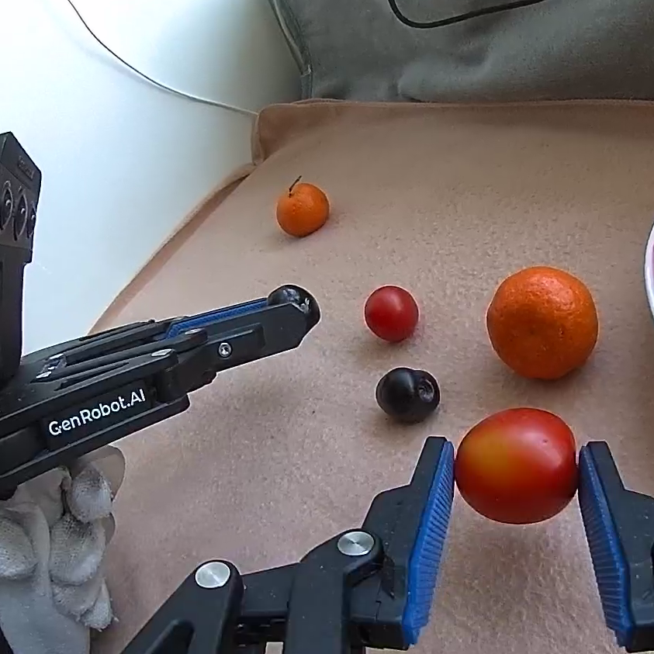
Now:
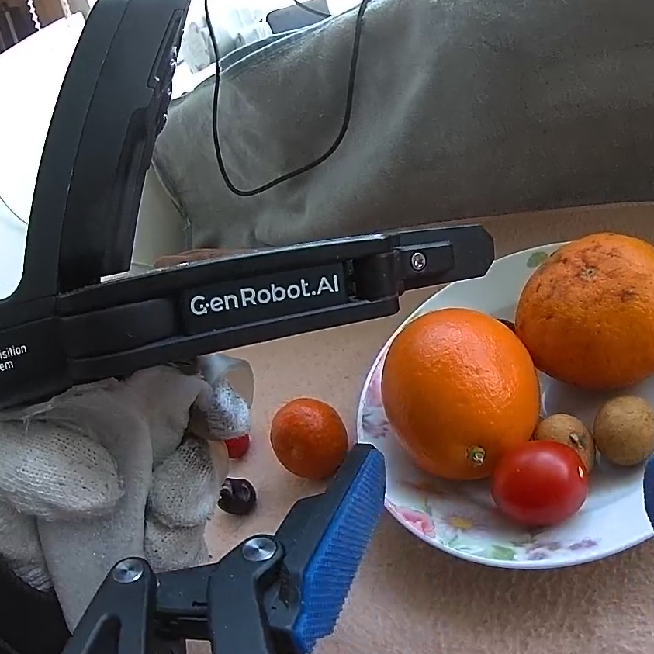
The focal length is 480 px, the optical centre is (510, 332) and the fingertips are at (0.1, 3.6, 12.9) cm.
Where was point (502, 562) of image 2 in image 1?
out of view
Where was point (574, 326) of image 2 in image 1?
out of view
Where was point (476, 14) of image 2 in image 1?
out of view
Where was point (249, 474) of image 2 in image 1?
[431, 365]
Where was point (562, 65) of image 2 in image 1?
out of view
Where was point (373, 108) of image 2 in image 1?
out of view
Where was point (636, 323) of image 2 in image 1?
out of view
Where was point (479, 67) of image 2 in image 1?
out of view
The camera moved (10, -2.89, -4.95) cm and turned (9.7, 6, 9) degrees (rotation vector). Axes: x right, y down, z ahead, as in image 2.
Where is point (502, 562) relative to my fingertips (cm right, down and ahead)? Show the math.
In image 1: out of view, so can't triangulate
Depth ~ 14.2 cm
Right of the camera ~ -0.3 cm
Down from the camera ~ 7.4 cm
From the fingertips = (right, down, depth) - fingertips = (-0.3, 7.4, 14.2) - (0.1, 3.6, 12.9) = (-0.4, 3.8, 1.3) cm
Between the fingers? no
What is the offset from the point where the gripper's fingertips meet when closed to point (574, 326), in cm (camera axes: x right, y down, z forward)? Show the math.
In image 1: out of view, so can't triangulate
Depth ~ 18.6 cm
Right of the camera = (x - centre x) * depth / focal length = (574 - 510) * 18.6 / 480 = 2.5 cm
Down from the camera = (y - centre y) * depth / focal length = (326 - 332) * 18.6 / 480 = -0.2 cm
From the fingertips = (right, down, depth) - fingertips = (2.5, -0.2, 18.6) - (0.1, 3.6, 12.9) = (2.4, -3.8, 5.7) cm
Between the fingers? no
